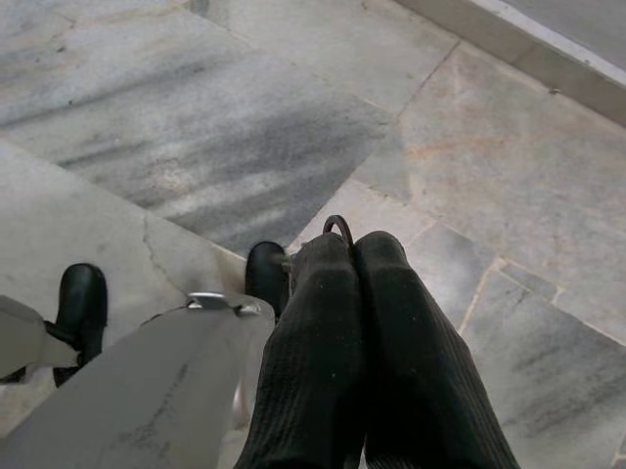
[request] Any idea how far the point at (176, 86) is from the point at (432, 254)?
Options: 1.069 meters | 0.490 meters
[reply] 0.490 meters
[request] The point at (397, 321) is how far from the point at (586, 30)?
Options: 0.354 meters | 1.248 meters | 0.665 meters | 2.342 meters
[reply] 0.665 meters
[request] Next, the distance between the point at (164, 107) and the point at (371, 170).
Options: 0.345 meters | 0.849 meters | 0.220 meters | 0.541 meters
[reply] 0.345 meters
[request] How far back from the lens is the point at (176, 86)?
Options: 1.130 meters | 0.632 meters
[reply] 0.632 meters
